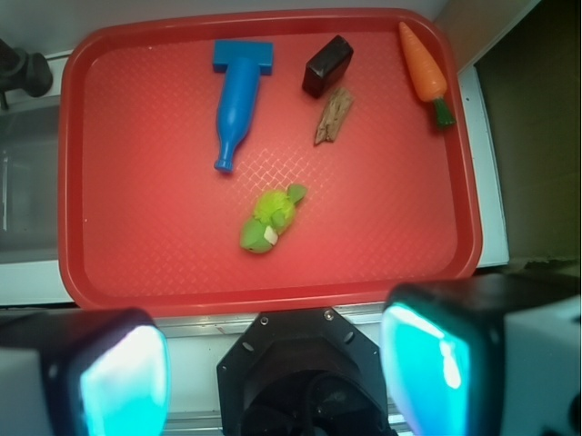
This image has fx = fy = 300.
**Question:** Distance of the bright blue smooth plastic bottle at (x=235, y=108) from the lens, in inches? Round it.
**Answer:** 11 inches.

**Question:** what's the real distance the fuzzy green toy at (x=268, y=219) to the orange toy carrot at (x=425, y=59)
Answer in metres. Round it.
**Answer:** 0.23 metres.

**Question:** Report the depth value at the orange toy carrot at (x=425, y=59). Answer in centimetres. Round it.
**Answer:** 29 centimetres.

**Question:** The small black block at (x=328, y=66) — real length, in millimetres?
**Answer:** 58 millimetres.

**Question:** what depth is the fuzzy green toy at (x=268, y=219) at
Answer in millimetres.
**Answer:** 262 millimetres.

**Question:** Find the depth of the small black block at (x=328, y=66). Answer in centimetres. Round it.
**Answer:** 27 centimetres.

